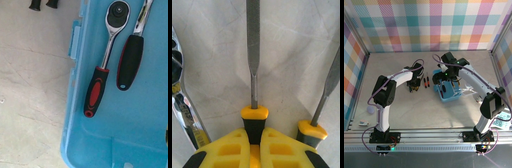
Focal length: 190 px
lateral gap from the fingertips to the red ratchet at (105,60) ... right 5 centimeters
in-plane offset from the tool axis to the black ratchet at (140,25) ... right 8 centimeters / up 0 centimeters
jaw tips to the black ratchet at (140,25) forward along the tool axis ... 15 centimeters
